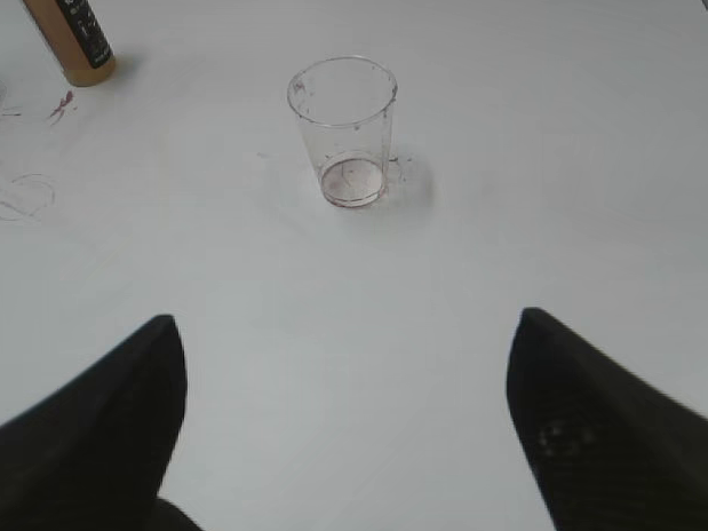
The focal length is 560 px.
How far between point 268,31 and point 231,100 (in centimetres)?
10.3

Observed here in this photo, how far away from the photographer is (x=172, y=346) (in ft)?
0.366

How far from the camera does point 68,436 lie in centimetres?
7.6

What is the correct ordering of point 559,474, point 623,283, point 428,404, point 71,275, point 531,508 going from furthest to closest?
point 71,275, point 623,283, point 428,404, point 531,508, point 559,474

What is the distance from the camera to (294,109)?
357 mm

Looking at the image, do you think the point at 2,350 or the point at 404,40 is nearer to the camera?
the point at 2,350

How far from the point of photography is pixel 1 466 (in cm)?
6.8

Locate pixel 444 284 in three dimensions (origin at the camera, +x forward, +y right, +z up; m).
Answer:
(0.380, 0.061, -0.013)

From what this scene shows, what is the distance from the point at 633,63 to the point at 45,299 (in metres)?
0.508

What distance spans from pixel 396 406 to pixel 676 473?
10.92 inches

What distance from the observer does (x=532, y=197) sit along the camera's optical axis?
1.356 feet

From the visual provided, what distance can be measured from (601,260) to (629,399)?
1.050 ft

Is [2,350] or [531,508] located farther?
[2,350]

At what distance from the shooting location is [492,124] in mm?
459

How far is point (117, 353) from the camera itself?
99mm

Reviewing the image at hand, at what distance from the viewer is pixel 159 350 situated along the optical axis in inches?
4.10

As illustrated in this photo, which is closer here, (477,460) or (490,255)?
(477,460)

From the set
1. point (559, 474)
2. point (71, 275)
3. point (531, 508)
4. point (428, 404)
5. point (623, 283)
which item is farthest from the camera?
point (71, 275)

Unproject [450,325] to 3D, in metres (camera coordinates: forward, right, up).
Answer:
(0.364, 0.062, -0.039)

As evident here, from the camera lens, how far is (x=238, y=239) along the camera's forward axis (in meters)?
0.418

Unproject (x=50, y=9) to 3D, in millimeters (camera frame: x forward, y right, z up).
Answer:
(468, -255, 216)

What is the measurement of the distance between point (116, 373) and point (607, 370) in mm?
81

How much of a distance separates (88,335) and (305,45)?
33.2cm
